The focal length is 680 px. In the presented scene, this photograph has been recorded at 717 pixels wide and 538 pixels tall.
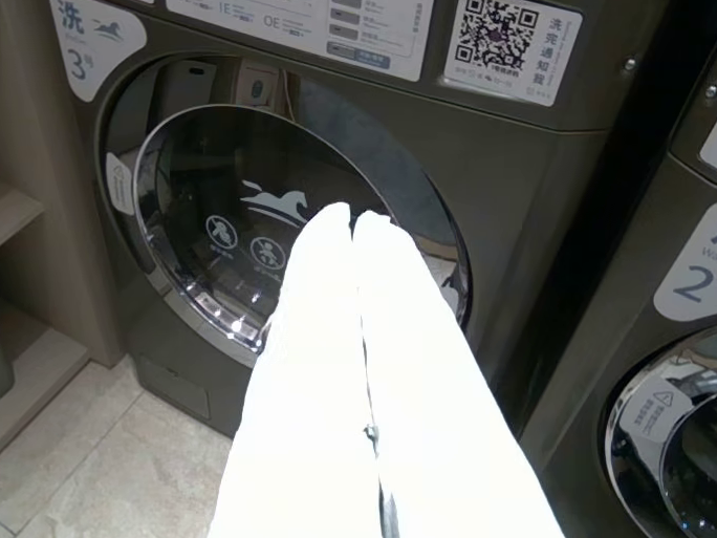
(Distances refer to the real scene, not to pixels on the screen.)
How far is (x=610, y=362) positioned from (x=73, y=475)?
3.195 ft

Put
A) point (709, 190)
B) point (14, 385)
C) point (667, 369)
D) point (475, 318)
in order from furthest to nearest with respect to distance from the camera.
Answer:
point (14, 385), point (475, 318), point (667, 369), point (709, 190)

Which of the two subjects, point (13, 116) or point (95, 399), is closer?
point (13, 116)

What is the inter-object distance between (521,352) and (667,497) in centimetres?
23.6

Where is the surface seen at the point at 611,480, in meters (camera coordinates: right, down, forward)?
(0.314, 0.266, 0.891)

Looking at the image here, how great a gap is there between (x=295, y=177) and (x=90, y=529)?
0.787 meters

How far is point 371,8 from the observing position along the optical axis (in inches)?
23.93

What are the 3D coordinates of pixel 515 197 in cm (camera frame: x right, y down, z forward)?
(15.1, -7.0, 69.6)

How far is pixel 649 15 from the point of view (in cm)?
55.8

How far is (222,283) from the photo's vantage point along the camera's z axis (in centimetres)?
100.0

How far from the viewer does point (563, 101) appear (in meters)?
0.610

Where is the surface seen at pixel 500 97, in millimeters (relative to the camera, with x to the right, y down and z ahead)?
(123, -152, 626)

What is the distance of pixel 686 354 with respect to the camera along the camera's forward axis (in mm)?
727

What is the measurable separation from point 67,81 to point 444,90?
20.96 inches

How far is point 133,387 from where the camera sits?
1.384 metres

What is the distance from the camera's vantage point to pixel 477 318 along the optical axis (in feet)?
2.719

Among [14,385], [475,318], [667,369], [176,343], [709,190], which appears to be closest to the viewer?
[709,190]

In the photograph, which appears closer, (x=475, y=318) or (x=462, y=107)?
(x=462, y=107)

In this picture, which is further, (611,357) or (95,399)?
(95,399)

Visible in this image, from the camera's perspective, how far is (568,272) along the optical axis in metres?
0.792

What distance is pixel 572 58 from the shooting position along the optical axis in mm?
581

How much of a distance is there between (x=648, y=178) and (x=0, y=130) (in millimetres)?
875

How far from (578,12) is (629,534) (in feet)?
2.316
